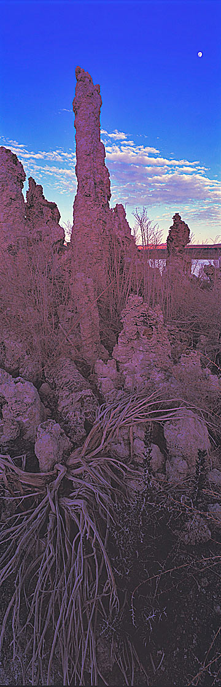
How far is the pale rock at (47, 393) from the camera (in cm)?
213.5
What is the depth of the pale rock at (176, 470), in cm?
149.8
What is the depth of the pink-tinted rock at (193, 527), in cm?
126.0
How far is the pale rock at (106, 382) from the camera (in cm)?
203.3
